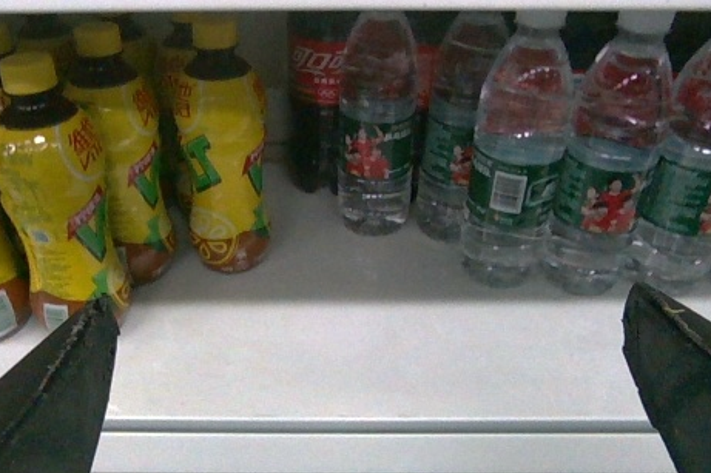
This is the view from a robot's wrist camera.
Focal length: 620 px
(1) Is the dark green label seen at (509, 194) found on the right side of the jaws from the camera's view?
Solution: yes
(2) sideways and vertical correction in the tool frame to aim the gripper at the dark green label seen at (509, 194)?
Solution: right 14 cm, down 16 cm
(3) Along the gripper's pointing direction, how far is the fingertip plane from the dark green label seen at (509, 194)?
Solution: 31 cm
